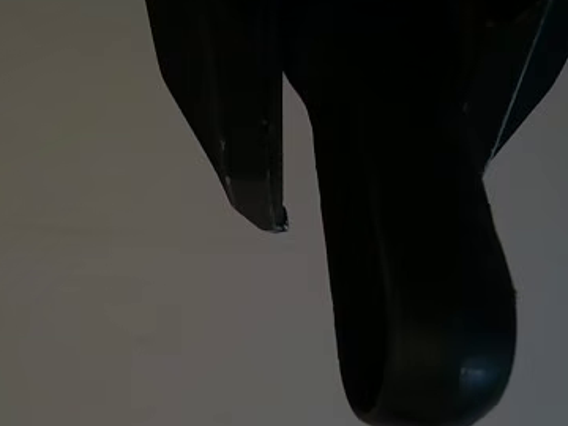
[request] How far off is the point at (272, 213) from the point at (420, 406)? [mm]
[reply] About 40 millimetres, straight-line.
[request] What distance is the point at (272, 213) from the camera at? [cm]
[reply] The point at (272, 213) sits about 9.1 centimetres away.
